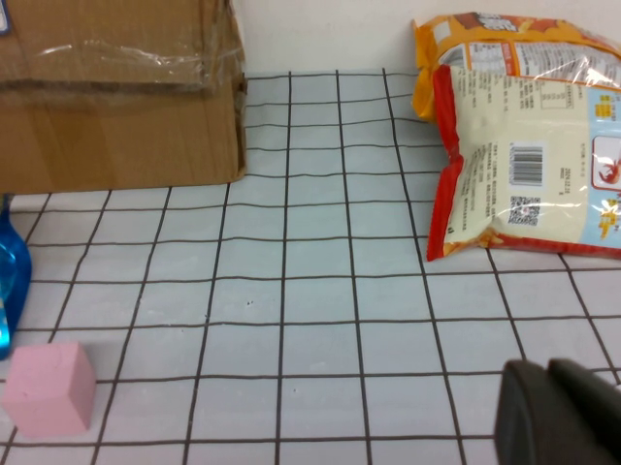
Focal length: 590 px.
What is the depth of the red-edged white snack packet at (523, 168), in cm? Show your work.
True size ≈ 12.3 cm
Edge pixels: (523, 77), (523, 248)
Size in the image = 248 - 77 = 171 px
Depth = focal length × true size / size in the image = 590 × 12.3 / 171 = 42.4 cm
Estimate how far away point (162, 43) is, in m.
0.39
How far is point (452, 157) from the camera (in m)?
0.45
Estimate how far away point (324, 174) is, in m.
0.50
